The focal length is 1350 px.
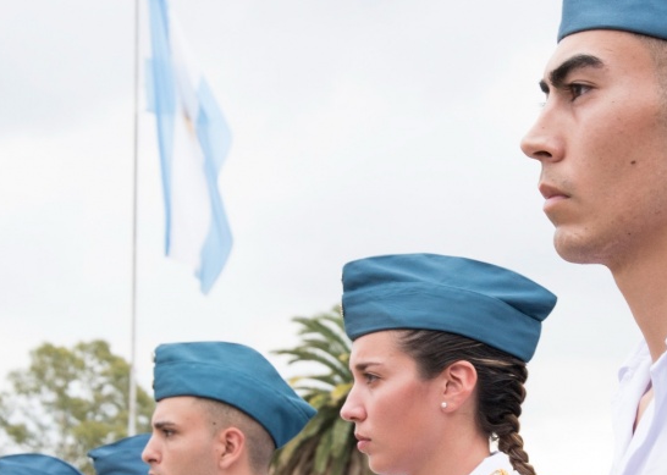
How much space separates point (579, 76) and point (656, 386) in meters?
0.54

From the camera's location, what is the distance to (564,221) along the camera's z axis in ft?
7.26

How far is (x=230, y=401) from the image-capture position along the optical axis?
579 centimetres

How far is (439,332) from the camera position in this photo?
4.27 meters

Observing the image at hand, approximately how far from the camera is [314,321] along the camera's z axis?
35165 millimetres

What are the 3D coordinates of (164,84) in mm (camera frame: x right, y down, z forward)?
(-2888, -2608, 23383)

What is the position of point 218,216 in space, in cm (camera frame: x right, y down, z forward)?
(-189, -34, 2235)

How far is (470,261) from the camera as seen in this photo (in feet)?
14.6

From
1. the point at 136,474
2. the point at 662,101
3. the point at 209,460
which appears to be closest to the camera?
the point at 662,101

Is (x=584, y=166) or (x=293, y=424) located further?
(x=293, y=424)

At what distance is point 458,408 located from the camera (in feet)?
13.8

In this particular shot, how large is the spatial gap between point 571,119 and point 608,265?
251 mm

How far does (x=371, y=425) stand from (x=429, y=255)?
2.14 feet

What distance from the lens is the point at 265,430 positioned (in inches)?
231

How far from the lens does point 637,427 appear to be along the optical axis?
2167mm

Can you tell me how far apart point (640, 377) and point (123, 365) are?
5928cm

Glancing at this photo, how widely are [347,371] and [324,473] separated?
274 cm

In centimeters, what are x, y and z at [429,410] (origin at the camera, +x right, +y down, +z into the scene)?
(30, 54, 417)

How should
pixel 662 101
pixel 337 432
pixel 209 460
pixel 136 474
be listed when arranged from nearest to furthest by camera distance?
pixel 662 101 → pixel 209 460 → pixel 136 474 → pixel 337 432

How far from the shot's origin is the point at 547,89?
2.32 meters

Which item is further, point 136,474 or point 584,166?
point 136,474

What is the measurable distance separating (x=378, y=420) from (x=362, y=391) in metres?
0.11

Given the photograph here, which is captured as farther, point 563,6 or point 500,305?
point 500,305
